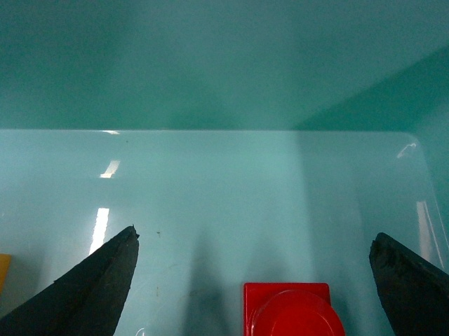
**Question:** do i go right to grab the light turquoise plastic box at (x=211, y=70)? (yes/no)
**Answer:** no

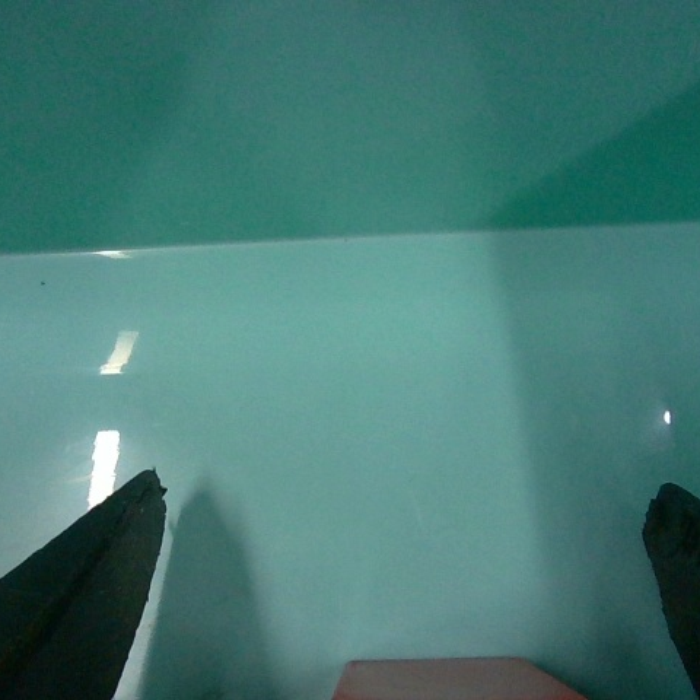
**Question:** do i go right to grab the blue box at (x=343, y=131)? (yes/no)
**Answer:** no

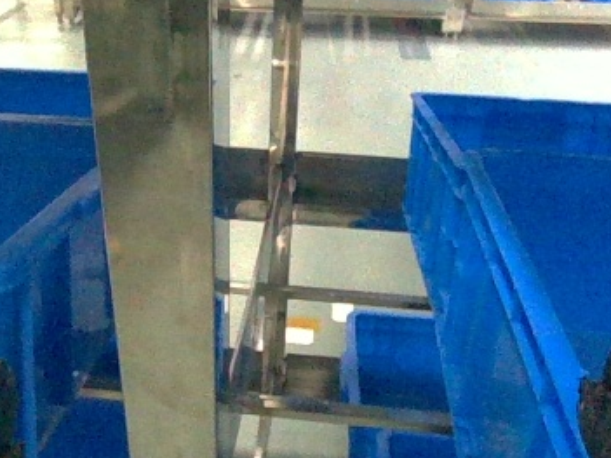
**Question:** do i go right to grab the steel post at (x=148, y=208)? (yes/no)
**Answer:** no

